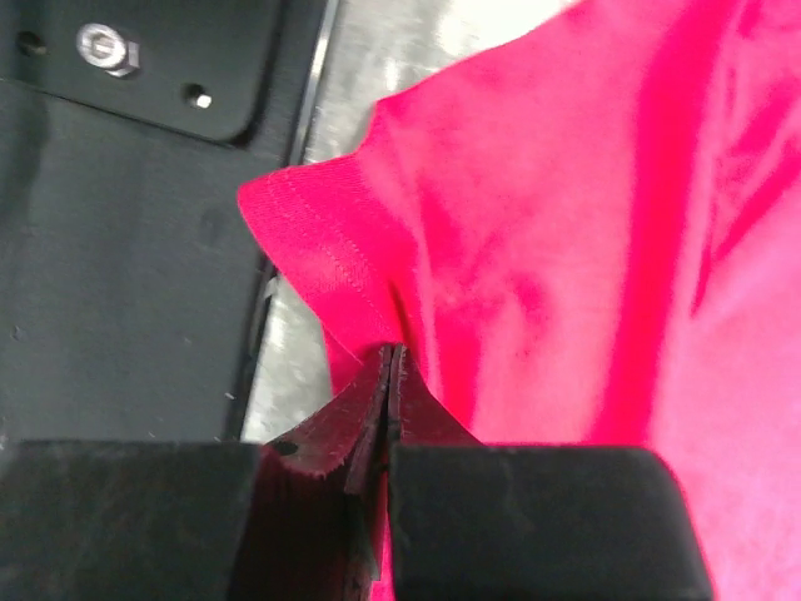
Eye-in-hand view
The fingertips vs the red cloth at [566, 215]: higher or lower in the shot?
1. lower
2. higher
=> 1
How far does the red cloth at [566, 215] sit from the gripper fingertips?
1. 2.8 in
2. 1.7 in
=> 1
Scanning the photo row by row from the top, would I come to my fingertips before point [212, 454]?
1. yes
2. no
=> 1
